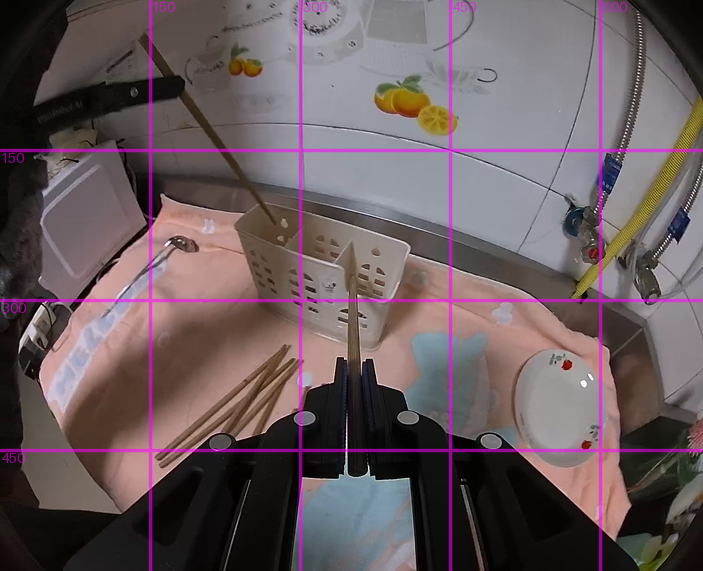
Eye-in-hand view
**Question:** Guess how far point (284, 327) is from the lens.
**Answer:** About 0.371 metres.

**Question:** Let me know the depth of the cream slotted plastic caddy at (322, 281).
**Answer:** It's roughly 0.276 metres from the lens.

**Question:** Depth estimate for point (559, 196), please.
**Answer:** Looks like 0.242 metres.

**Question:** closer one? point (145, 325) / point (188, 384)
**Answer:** Should be point (188, 384).

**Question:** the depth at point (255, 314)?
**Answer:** 0.381 metres.

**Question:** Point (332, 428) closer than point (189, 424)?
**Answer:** Yes.

